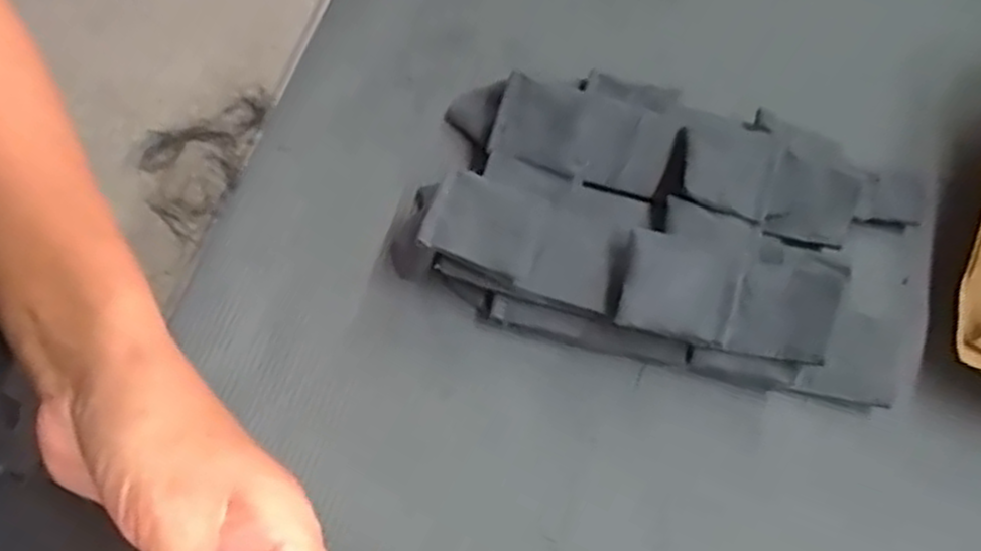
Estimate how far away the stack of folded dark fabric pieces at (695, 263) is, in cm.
41.3
